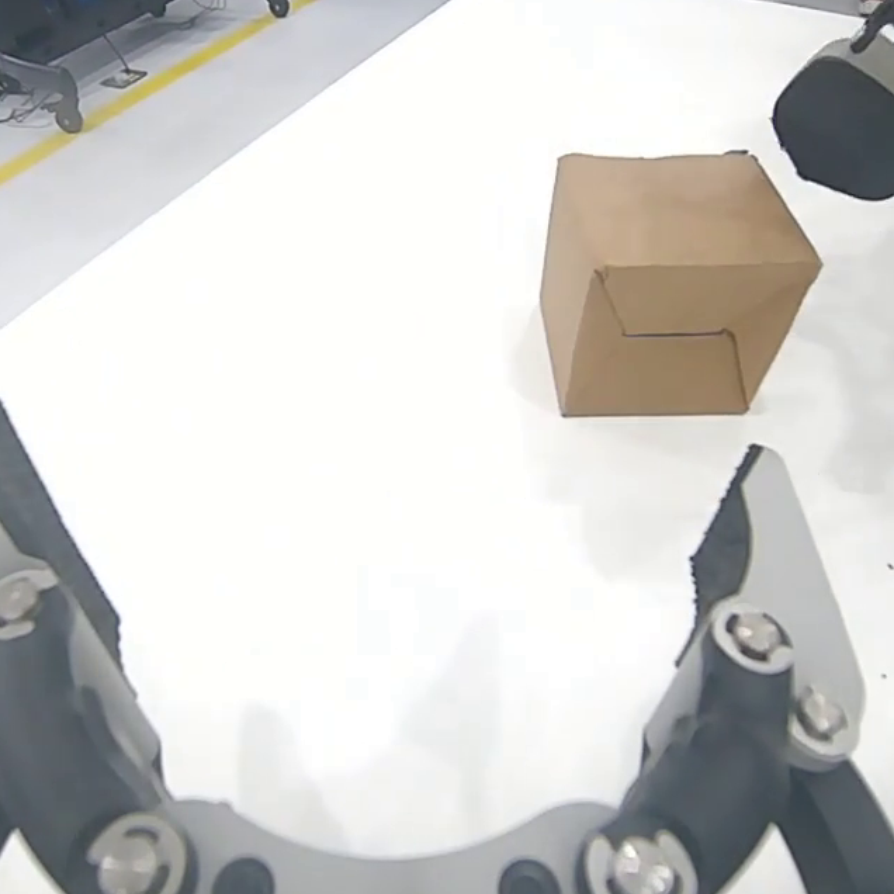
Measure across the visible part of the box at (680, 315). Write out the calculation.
Real size ≈ 10.8 cm
Endpoints: (678, 156), (682, 413)
Apparent size = √((682 - 678)² + (413 - 156)²) = 257 px
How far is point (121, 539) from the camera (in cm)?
26.6
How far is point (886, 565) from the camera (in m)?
0.242
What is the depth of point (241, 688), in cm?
22.6
